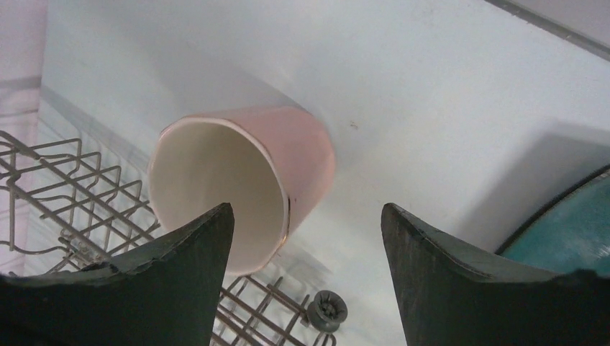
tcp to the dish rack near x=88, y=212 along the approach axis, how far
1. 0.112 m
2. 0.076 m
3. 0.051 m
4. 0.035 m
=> 1. 0.112 m
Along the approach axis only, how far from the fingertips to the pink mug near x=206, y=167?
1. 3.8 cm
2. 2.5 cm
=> 1. 3.8 cm
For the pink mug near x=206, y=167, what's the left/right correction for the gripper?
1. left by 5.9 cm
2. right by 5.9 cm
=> 1. left by 5.9 cm
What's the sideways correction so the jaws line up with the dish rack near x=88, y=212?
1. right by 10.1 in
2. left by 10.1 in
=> 2. left by 10.1 in
